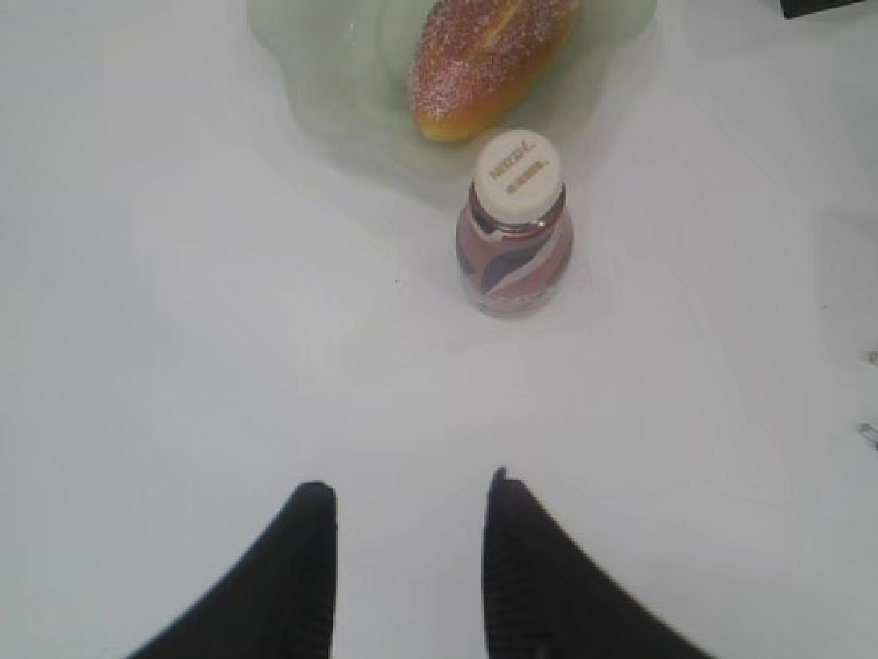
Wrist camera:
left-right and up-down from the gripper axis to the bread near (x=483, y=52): right 41 millimeters, up 72 millimeters
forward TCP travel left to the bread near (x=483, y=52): 311 millimeters
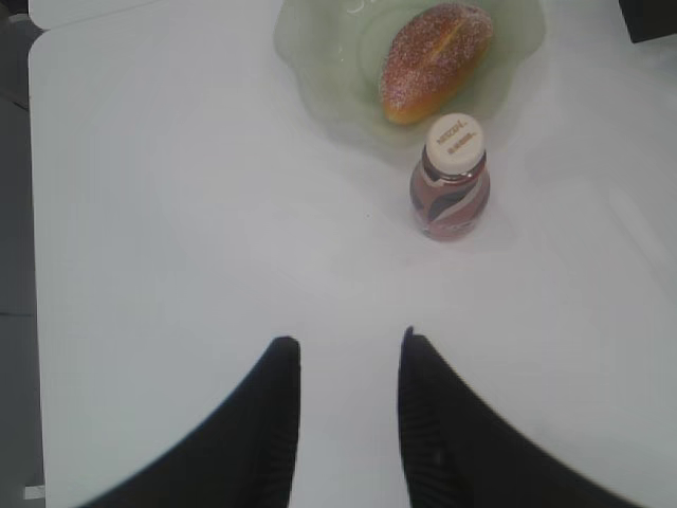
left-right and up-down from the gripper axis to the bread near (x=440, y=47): right 75 millimeters, up 64 millimeters
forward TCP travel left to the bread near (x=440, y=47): 332 millimeters
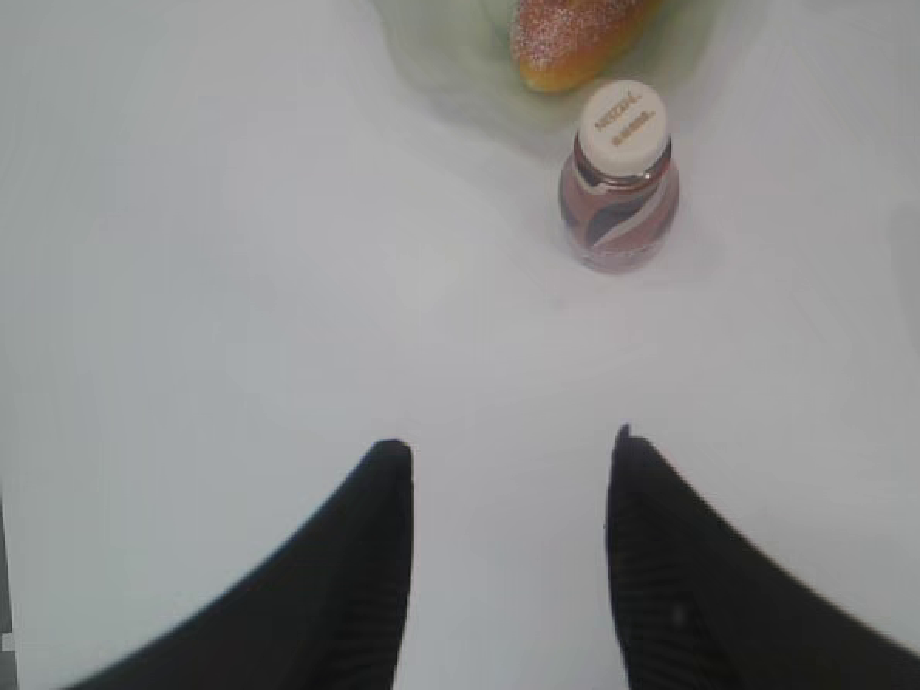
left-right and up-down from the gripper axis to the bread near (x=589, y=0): right 43 millimeters, up 72 millimeters
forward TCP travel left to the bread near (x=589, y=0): 310 millimeters
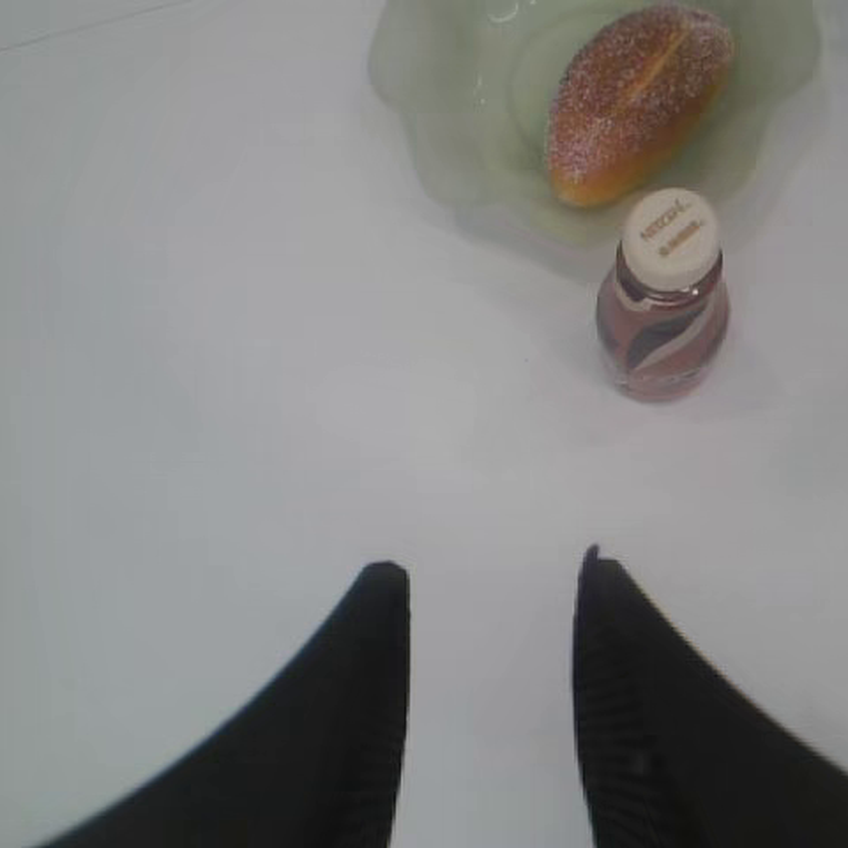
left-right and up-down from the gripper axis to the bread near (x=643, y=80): right 75 millimeters, up 63 millimeters
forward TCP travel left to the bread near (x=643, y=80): 332 millimeters
